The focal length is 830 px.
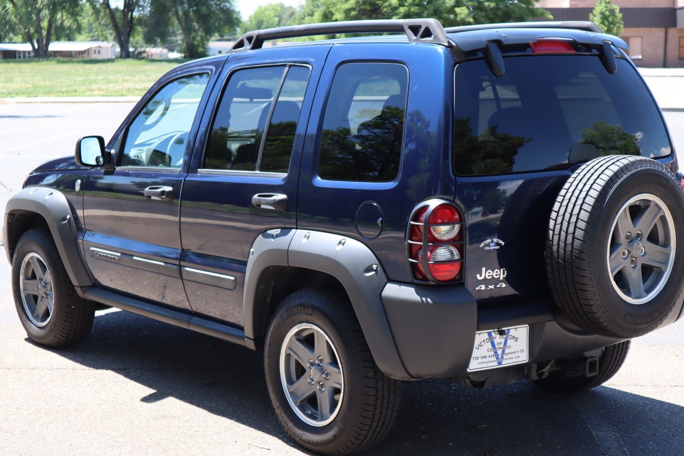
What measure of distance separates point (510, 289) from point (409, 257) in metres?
0.49

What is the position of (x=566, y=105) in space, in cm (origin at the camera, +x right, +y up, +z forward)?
(102, 56, 376)

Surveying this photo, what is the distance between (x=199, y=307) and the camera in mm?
4585

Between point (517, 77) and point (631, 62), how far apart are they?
78cm

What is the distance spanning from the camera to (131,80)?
5510 cm

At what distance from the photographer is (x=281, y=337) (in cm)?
401

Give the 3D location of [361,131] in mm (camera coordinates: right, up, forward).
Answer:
(89, 435, 3737)

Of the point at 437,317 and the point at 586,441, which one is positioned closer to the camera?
the point at 437,317

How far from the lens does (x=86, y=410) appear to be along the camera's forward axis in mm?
4582

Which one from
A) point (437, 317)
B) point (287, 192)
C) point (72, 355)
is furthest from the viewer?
point (72, 355)

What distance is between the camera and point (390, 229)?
3466mm

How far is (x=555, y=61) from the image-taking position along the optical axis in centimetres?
378

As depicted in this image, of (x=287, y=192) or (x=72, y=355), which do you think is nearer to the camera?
(x=287, y=192)

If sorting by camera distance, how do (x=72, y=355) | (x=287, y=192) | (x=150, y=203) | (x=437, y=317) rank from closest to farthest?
(x=437, y=317) < (x=287, y=192) < (x=150, y=203) < (x=72, y=355)

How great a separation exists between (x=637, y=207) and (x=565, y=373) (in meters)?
1.30

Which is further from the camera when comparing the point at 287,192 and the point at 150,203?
the point at 150,203

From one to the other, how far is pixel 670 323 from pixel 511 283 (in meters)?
0.91

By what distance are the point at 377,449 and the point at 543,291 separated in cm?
114

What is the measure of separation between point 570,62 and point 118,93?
3895 centimetres

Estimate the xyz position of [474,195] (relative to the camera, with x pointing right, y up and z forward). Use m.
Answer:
(0.55, 0.13, 3.44)

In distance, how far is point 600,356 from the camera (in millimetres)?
4563

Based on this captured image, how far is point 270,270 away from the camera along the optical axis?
13.2 feet

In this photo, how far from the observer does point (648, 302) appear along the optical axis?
3587 mm
